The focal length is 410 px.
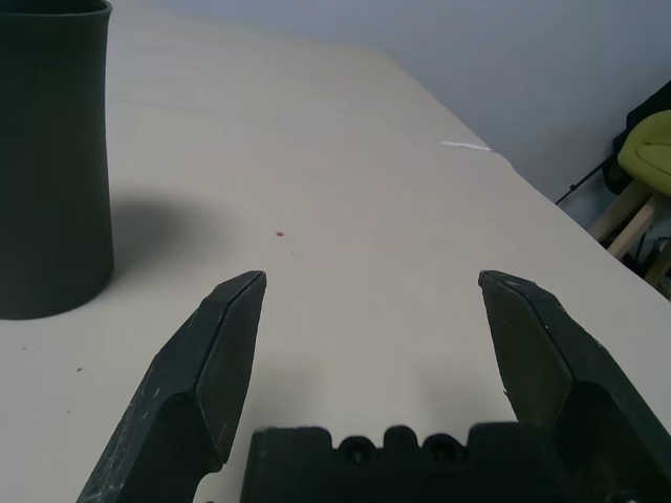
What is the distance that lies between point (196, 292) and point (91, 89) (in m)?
0.10

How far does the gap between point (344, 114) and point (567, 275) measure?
305mm

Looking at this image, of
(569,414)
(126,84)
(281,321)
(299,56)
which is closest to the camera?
(569,414)

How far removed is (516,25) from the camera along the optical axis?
4.580 ft

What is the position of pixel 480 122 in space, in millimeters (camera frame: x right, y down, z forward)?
(581, -480, 1571)

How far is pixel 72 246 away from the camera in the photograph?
0.548 ft

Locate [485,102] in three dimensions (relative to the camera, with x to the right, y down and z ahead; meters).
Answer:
(0.586, -0.541, 1.531)

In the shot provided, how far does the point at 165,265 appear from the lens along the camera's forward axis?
0.21m

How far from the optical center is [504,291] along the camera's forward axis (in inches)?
4.28

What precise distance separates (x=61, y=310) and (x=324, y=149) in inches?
10.41

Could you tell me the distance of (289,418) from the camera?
0.15 m

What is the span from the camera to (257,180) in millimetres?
308

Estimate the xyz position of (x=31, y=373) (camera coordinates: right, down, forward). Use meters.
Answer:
(-0.108, 0.046, 0.150)

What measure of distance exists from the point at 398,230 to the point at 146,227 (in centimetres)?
16.1

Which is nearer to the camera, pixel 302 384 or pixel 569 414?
pixel 569 414

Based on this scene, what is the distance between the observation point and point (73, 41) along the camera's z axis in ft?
0.43

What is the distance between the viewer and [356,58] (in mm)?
847

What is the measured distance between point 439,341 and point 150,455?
16.0 centimetres

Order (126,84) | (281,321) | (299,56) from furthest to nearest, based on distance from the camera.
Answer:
(299,56) > (126,84) > (281,321)

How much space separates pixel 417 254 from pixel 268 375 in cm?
13.7

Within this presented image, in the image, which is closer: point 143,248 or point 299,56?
point 143,248

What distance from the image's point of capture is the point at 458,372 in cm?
18.9

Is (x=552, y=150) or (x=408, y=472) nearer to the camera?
(x=408, y=472)
